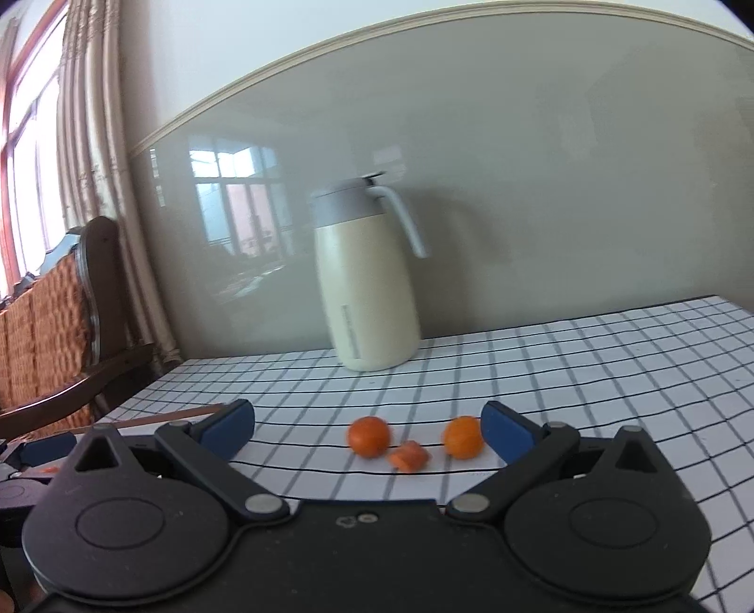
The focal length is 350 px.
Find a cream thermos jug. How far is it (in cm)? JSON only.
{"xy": [367, 296], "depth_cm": 47.3}
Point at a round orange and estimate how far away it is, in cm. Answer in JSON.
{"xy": [462, 437], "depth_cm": 27.7}
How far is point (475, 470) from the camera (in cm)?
26.7
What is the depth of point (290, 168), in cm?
58.8
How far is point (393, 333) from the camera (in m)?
0.491
